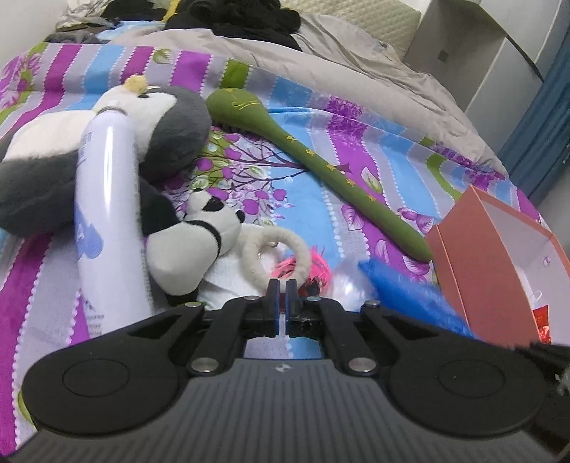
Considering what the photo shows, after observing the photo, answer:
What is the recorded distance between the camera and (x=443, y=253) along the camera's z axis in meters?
0.335

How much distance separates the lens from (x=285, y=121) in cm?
46.2

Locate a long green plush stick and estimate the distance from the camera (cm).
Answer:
(321,164), 38.4 cm

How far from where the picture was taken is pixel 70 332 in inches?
6.41

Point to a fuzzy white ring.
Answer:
(278, 242)

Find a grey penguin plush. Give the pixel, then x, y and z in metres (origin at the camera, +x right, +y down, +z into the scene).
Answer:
[167,121], at (-0.124, -0.109, 0.250)

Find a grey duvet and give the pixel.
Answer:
(321, 50)

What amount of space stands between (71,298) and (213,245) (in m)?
0.153

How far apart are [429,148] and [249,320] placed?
66.8 cm

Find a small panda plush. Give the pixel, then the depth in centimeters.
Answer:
(200, 228), 21.3 centimeters

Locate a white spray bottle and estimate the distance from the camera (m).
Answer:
[107,199], 0.171 m

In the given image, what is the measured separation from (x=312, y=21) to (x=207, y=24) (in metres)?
0.404

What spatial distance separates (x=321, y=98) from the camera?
0.502 m

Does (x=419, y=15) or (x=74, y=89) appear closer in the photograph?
(x=74, y=89)

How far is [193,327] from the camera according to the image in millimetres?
83

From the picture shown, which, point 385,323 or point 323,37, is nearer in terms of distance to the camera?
point 385,323

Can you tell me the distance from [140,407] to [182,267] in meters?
0.160

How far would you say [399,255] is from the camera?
0.343 meters

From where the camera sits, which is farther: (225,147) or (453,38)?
(453,38)

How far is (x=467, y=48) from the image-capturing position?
134.7cm

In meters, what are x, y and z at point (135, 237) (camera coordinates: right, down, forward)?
(-0.115, 0.010, 0.182)

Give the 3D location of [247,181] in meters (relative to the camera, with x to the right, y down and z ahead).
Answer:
(-0.050, -0.057, 0.353)

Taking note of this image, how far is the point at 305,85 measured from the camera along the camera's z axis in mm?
493
